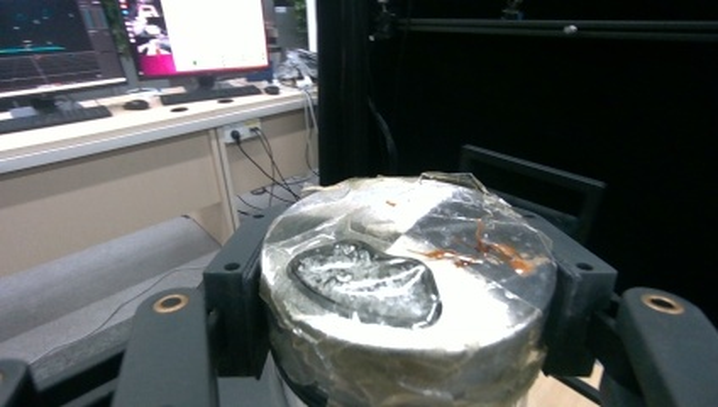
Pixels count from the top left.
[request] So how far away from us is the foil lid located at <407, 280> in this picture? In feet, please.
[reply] About 0.2 feet from the camera.
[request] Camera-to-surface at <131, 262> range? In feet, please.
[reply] Roughly 5.8 feet from the viewpoint.
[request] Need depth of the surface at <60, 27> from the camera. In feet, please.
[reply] It's 4.5 feet away.
